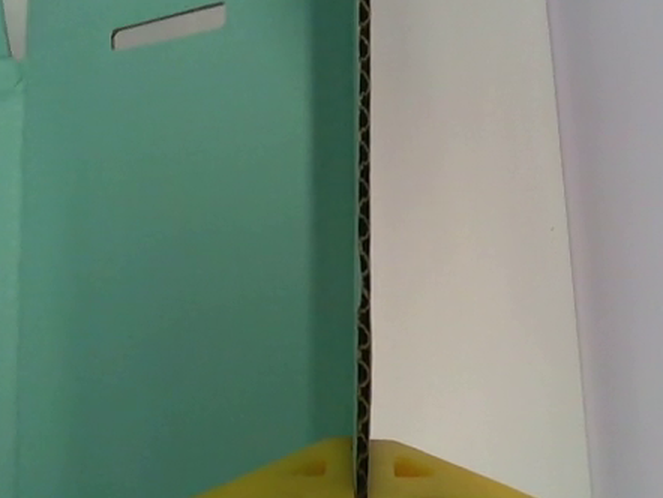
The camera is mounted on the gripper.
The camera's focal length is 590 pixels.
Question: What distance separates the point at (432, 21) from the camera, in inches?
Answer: About 15.3 in.

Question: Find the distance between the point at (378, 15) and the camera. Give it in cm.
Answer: The depth is 34.5 cm.

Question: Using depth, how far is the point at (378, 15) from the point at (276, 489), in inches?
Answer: 12.6 in

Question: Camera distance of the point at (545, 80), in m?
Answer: That's 0.519 m.

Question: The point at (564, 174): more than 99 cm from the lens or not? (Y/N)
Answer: N

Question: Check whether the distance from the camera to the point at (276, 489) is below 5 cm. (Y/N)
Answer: N

